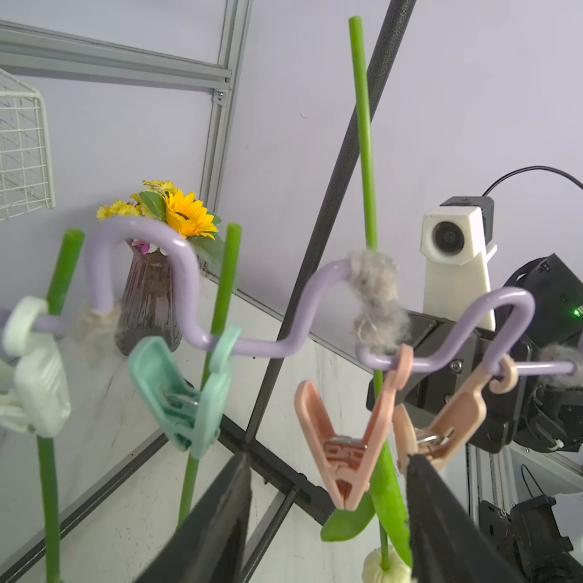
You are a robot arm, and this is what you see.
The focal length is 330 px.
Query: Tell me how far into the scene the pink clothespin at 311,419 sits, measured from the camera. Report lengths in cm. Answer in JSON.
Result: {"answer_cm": 12.0}
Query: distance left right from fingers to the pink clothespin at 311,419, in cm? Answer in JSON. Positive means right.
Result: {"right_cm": -0.8}
